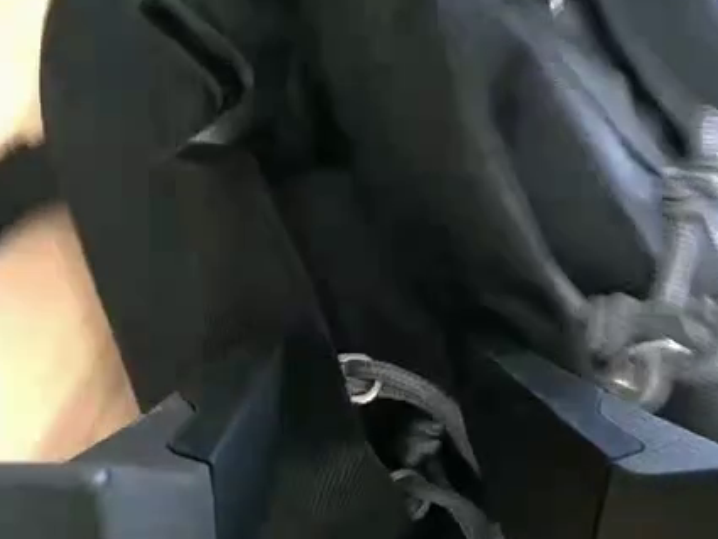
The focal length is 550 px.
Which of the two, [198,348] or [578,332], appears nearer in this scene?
[578,332]

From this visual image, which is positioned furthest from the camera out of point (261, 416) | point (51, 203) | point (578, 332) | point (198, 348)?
point (51, 203)

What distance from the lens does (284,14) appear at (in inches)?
5.44

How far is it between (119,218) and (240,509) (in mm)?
104

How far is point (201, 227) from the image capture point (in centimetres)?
14.0

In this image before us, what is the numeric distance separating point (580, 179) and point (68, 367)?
153 millimetres

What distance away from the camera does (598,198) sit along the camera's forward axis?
118 mm

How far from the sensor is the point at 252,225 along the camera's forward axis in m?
0.134

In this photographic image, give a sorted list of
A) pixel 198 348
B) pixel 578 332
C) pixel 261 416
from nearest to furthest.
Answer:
1. pixel 261 416
2. pixel 578 332
3. pixel 198 348

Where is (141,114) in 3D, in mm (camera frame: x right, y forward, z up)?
(-60, 147, 42)

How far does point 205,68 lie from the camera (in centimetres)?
14.0

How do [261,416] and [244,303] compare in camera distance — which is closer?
[261,416]

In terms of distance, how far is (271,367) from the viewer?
0.085 m

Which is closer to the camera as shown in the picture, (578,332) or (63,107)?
(578,332)

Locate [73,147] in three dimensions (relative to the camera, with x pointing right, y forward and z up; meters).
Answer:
(-0.082, 0.153, 0.035)

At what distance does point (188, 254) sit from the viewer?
0.464 ft

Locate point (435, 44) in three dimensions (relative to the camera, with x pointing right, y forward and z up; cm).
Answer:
(1.6, 11.4, 4.7)

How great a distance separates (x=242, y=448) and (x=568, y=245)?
0.269 ft

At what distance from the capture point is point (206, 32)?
0.447ft

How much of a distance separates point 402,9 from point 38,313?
0.457 feet

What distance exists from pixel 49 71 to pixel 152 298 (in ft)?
0.242

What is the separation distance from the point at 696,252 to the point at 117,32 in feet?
0.498

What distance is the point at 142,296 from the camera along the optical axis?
146 millimetres
